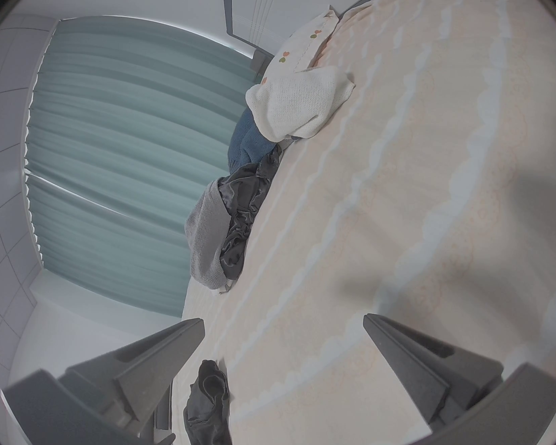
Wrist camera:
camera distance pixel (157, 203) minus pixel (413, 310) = 139.2cm
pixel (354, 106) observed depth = 18.3cm
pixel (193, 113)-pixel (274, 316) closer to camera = pixel (274, 316)
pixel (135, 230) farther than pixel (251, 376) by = 135.4cm
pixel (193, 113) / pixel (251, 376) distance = 159.5cm
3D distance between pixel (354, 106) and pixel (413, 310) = 22.0cm
